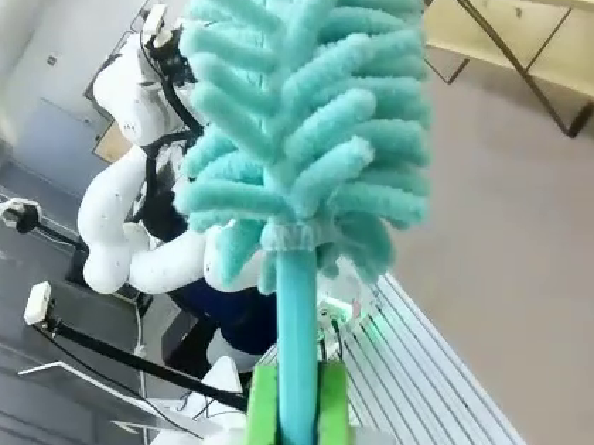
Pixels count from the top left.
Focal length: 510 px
[INFO] depth reading for the spot at pixel 400,54: 12 centimeters
[INFO] Euclidean distance the spot at pixel 439,40 to the spot at pixel 400,54: 91 centimeters
[INFO] estimated 3D distance, the spot at pixel 382,182 to the spot at pixel 467,263: 77 centimeters
[INFO] farther target (the spot at pixel 470,424, the spot at pixel 382,182): the spot at pixel 470,424
[INFO] the spot at pixel 277,61 camera distance: 11 centimeters
